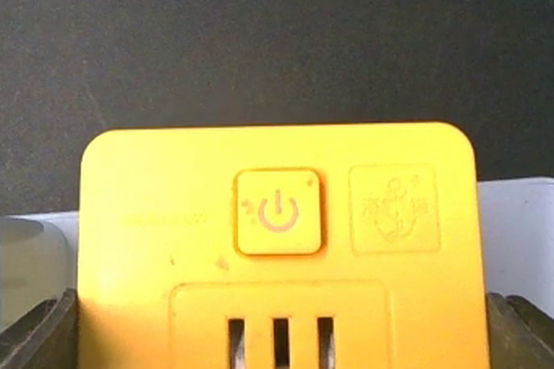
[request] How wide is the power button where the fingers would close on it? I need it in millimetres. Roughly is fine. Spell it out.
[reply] Twelve millimetres
